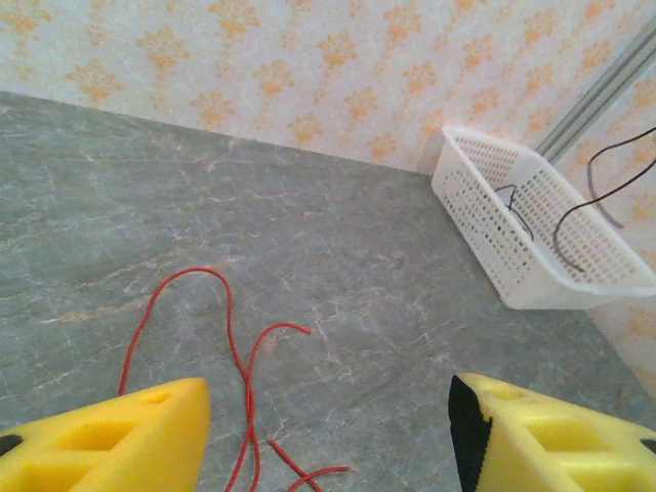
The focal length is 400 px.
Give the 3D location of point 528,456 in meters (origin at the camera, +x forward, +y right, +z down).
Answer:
(0.059, 0.030, 0.031)

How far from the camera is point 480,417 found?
0.248ft

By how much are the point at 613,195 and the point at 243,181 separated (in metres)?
0.631

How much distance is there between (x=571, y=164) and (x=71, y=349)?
2.765 feet

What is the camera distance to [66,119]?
18.77 inches

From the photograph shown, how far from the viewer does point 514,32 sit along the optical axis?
0.592m

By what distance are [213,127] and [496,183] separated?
1.824 ft

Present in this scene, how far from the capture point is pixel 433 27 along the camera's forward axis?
21.84 inches

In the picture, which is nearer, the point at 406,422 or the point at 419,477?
the point at 419,477

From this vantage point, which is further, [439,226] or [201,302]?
[439,226]

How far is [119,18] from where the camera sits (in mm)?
449

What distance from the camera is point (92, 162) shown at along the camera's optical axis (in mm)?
447

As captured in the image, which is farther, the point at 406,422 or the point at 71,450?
the point at 406,422

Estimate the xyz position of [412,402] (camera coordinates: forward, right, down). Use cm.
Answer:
(40.2, 9.0, 15.5)

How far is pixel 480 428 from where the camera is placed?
76 millimetres

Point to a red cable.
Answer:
(196, 271)

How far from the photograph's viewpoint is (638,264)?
0.610m

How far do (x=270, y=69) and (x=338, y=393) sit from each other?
0.417 m
